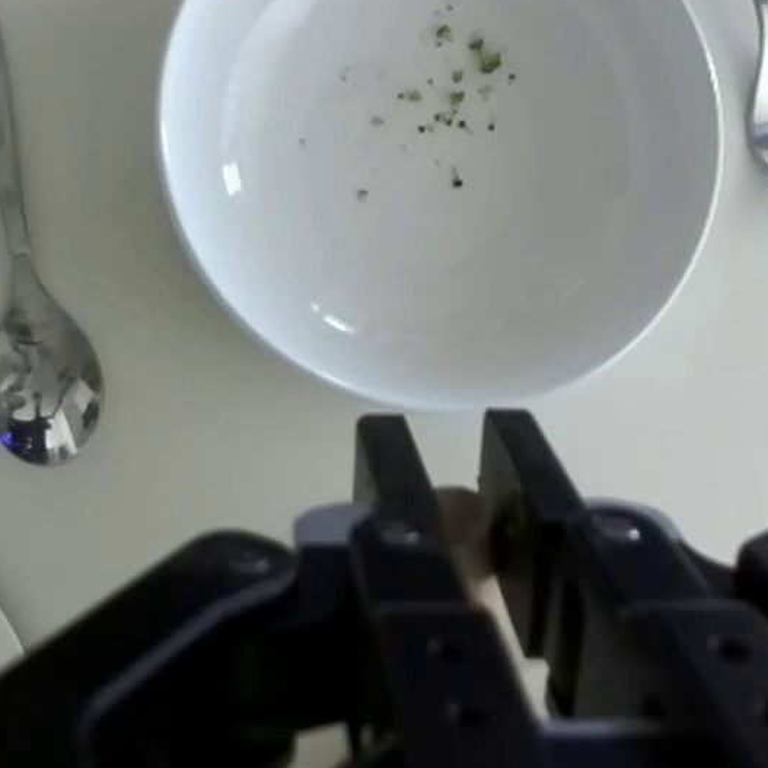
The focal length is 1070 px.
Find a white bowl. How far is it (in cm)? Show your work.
Pixel: (445, 258)
Edge pixels: (161, 129), (719, 129)
Span in pixels = 719 - 161 = 558 px
True span ≈ 17.8 cm
Distance from the camera = focal length · true span / span in pixels = 1070 · 17.8 / 558 = 34.1 cm
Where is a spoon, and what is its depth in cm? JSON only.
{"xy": [42, 392], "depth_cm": 34.5}
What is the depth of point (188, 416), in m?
0.37
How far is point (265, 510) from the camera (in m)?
0.38
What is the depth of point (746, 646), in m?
0.10
